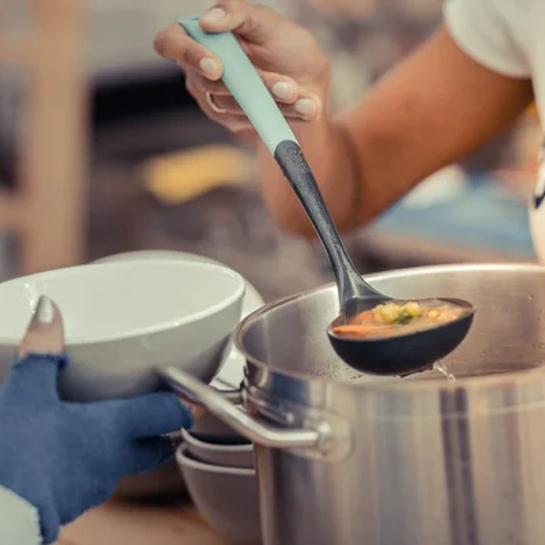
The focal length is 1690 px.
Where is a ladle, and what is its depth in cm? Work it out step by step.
Position in the image: (315, 206)
Endpoints: (198, 18), (418, 369)
Apparent size = sqrt((418 - 198)**2 + (369 - 18)**2) = 414 px
Real size ~ 29.6 cm
Distance = focal length * real size / apparent size = 1690 * 29.6 / 414 = 120.8 cm
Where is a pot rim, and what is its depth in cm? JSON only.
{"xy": [477, 378], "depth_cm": 100.2}
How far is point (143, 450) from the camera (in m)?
1.085
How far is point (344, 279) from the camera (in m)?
1.198
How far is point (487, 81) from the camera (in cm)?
169.9
